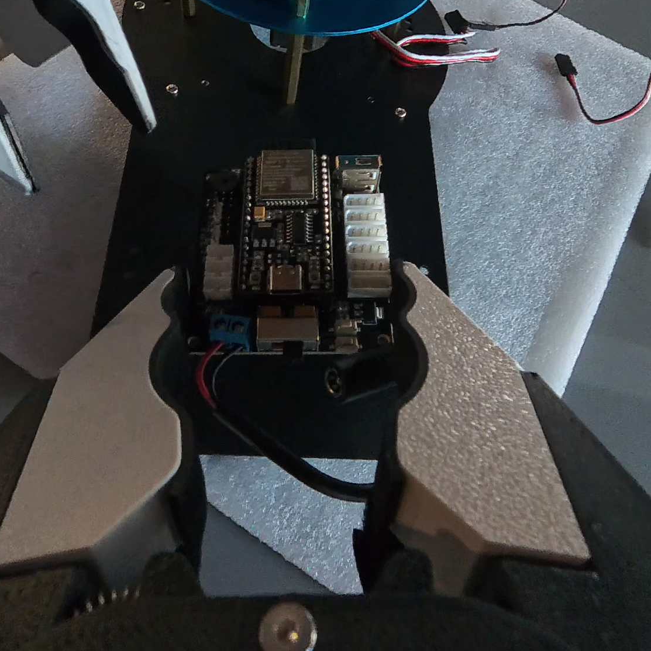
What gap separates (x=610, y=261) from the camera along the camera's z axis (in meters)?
0.211

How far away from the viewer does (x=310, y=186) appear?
138 mm

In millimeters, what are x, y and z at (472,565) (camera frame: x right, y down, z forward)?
(19, 32, 66)

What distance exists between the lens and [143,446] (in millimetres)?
75

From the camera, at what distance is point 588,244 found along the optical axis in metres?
0.214

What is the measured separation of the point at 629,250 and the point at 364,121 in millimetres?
134

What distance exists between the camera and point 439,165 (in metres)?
0.217

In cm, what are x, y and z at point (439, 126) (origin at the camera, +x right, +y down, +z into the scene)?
(5.3, -9.7, 22.6)

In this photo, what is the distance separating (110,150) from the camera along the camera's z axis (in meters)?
0.194

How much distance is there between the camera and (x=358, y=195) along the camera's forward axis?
0.480 feet

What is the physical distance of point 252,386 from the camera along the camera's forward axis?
0.163m

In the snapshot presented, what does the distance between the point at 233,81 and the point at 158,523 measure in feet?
0.648

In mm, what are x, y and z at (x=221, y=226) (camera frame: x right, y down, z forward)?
(-34, -33, 147)

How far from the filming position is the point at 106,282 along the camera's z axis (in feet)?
0.543

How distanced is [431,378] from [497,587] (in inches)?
1.44
